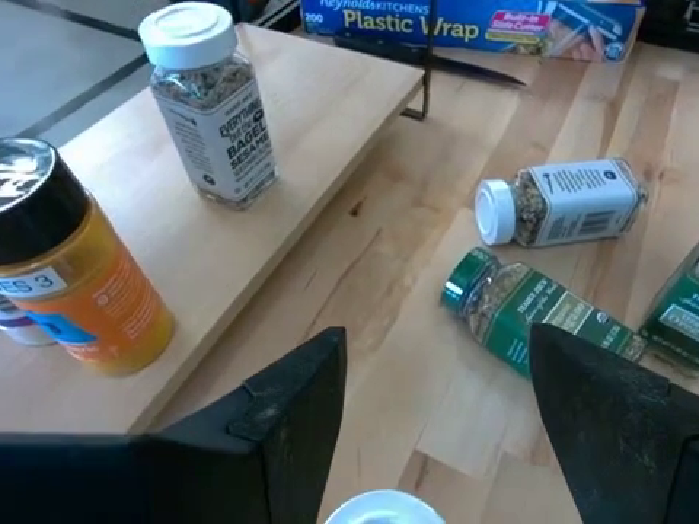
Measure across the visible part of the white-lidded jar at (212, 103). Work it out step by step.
Real size ≈ 5.2 cm
Endpoints: (166, 123), (256, 85)
Size in pixels = √((256 − 166)² + (123 − 85)²) = 98 px
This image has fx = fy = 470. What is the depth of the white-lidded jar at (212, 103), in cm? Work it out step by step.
Distance = focal length × real size ÷ size in pixels = 470 × 5.2 ÷ 98 = 24.9 cm
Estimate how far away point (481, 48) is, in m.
0.502
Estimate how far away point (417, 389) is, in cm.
27.4
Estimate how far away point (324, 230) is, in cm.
34.9
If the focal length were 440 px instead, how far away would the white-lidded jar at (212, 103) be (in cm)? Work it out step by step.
Distance = focal length × real size ÷ size in pixels = 440 × 5.2 ÷ 98 = 23.3 cm
